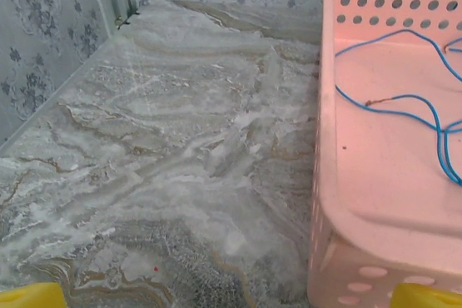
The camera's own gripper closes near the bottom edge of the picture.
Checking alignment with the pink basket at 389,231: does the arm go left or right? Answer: right
